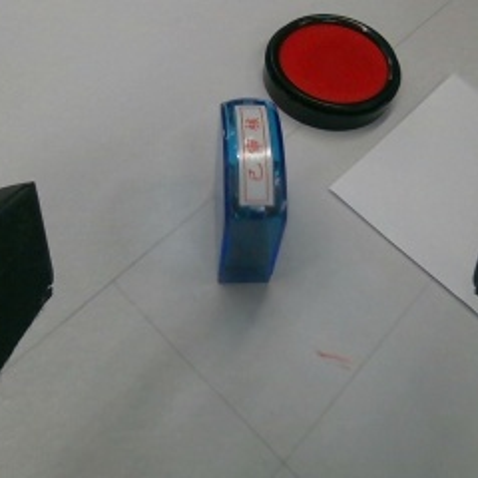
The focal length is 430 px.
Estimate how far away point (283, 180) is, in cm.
13.3
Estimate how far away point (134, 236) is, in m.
0.181
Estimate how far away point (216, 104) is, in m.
0.215
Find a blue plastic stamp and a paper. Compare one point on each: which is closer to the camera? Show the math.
Blue plastic stamp: pixel (251, 164), depth ≈ 13.3 cm
Paper: pixel (461, 150), depth ≈ 21.3 cm
Comparison: 13.3 < 21.3
Closer: blue plastic stamp
